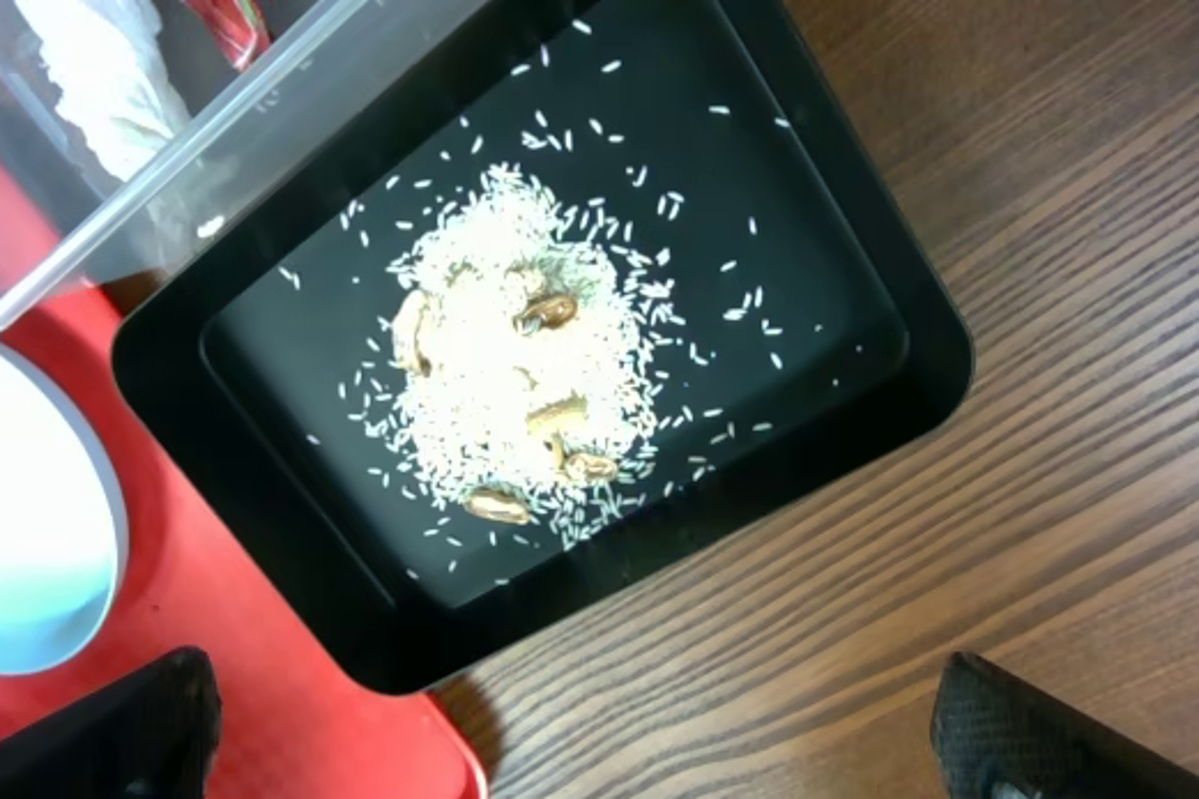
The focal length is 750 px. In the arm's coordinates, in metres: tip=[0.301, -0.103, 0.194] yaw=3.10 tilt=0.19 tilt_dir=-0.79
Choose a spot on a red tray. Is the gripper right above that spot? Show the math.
Red tray: pixel (344, 756)
Where the gripper would land: (653, 350)
Error right in the image: about -0.150 m
Error up in the image: about -0.215 m
Image right, in the arm's axes = (cos(yaw), sin(yaw)) = (cos(3.10), sin(3.10)) = (-0.999, 0.042)
Image up, in the arm's axes = (-sin(yaw), cos(yaw)) = (-0.042, -0.999)
Move = error right * image right + error up * image up = -0.150 * (-0.999, 0.042) + (-0.215) * (-0.042, -0.999) = (0.159, 0.208) m
New position = tip + move = (0.301, -0.103) + (0.159, 0.208) = (0.460, 0.105) m
Distance to move = sqrt(0.159^2 + 0.208^2) = 0.262 m
Lined up (within 0.02 m)? 0.262 >= 0.02, so no
